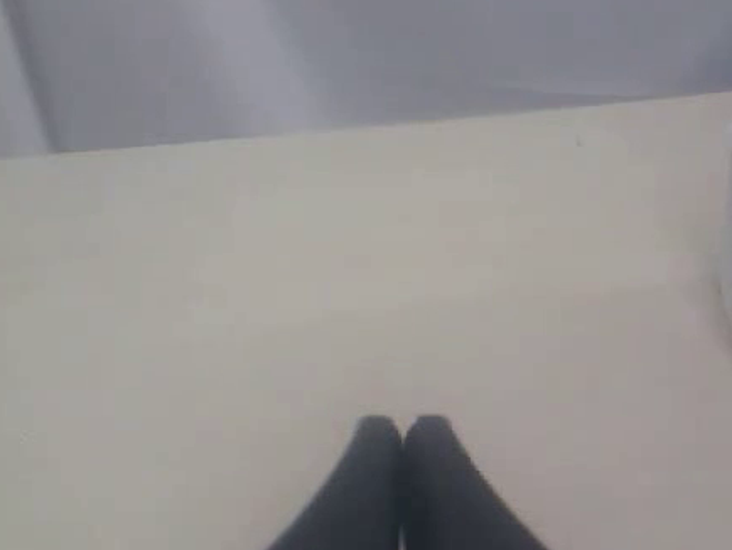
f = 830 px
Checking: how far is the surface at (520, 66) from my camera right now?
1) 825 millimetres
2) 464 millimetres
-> 1
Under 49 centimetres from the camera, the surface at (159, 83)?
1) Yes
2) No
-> 2
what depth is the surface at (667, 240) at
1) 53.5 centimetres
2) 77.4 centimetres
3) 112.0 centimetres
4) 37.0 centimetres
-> 1
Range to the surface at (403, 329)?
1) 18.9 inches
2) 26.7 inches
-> 1
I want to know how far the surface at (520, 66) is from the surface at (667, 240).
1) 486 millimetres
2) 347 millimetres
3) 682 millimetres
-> 2
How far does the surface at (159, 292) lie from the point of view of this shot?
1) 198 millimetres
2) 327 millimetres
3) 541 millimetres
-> 3
